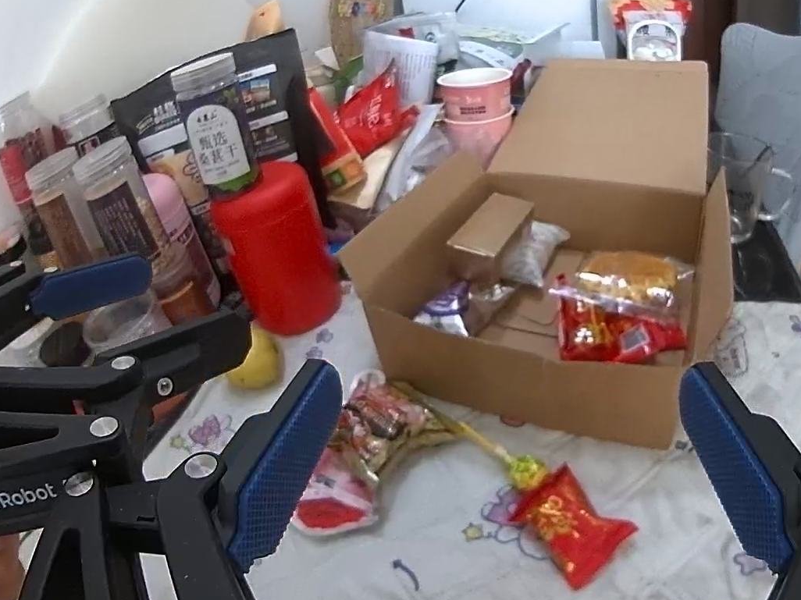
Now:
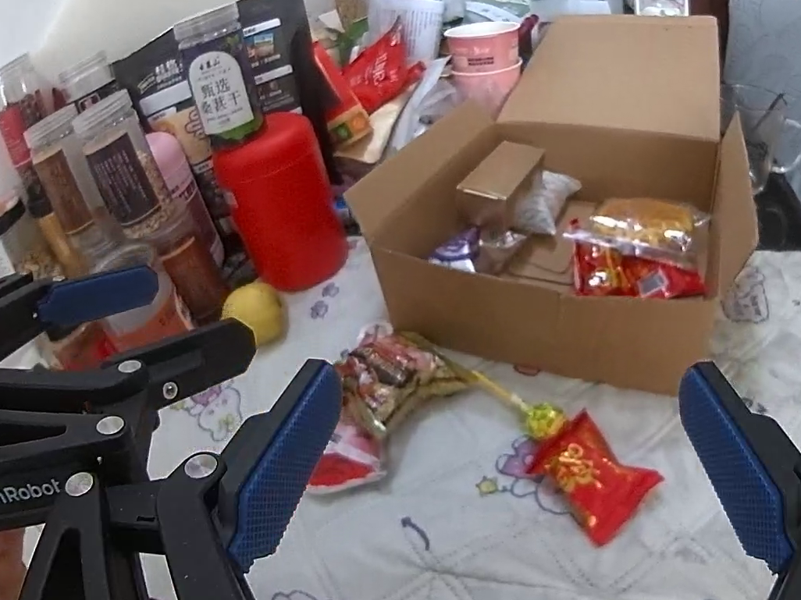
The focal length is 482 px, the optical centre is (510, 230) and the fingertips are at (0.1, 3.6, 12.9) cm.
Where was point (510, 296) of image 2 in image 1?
[496, 357]
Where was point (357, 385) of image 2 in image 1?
[352, 436]
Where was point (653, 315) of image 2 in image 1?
[631, 375]
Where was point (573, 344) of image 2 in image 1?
[555, 398]
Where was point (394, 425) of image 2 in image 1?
[386, 474]
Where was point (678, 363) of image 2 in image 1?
[655, 419]
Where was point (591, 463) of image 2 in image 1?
[570, 514]
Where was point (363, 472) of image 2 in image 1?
[356, 516]
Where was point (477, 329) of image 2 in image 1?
[464, 384]
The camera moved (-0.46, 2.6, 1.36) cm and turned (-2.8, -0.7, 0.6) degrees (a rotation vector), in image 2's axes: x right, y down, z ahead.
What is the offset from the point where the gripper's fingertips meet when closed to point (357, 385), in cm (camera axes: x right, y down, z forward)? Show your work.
In image 1: (352, 436)
Lens distortion: too large to triangulate
Depth by eye ≈ 27.5 cm
Right of the camera ≈ -9.4 cm
Down from the camera ≈ 9.6 cm
Offset = (right, down, depth) − fingertips = (-9.4, 9.6, 27.5) − (0.1, 3.6, 12.9) = (-9.5, 6.0, 14.6) cm
If I closed now, would that point be between the fingertips? no
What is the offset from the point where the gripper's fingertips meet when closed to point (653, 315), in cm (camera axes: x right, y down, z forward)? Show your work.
In image 1: (631, 375)
Lens distortion: too large to triangulate
Depth by eye ≈ 25.9 cm
Right of the camera ≈ 8.0 cm
Down from the camera ≈ 4.8 cm
Offset = (right, down, depth) − fingertips = (8.0, 4.8, 25.9) − (0.1, 3.6, 12.9) = (7.9, 1.2, 13.0) cm
If I closed now, would that point be between the fingertips? no
